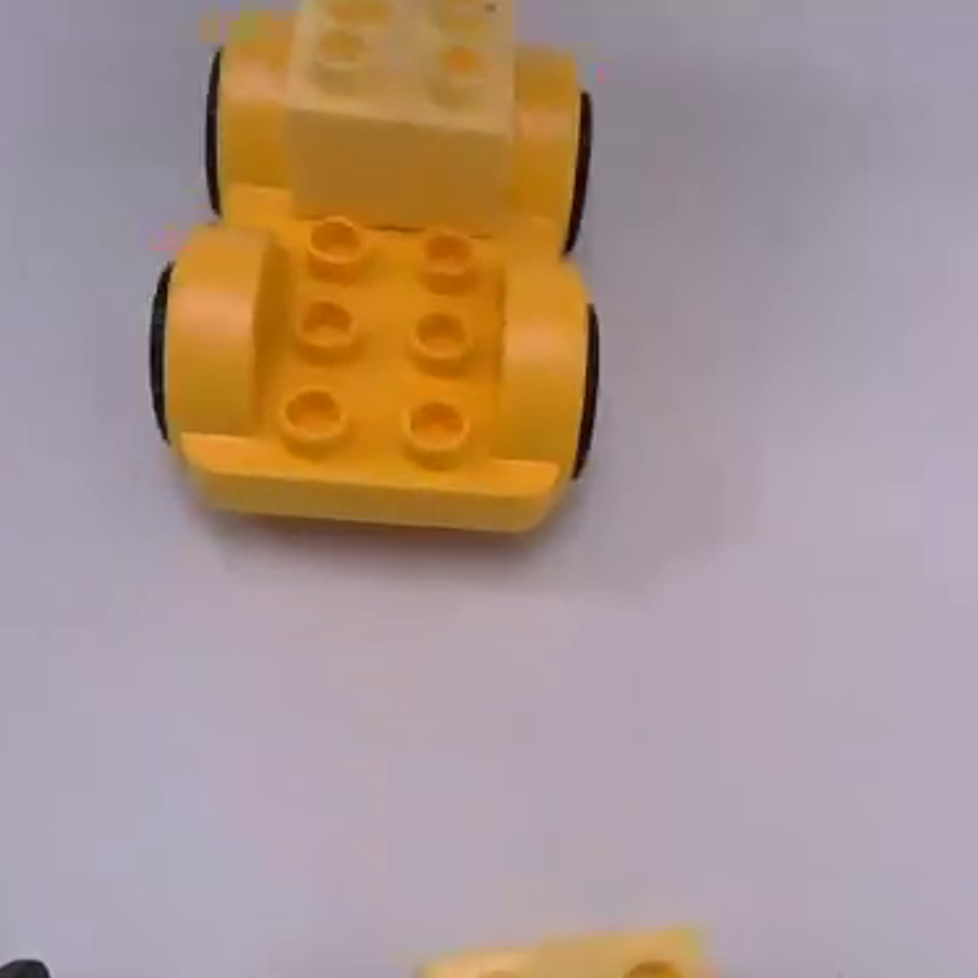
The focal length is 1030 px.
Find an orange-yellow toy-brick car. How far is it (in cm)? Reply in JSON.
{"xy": [375, 341], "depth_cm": 14.6}
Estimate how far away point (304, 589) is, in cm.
15.0
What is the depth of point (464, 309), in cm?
15.0
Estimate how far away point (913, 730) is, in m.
0.153
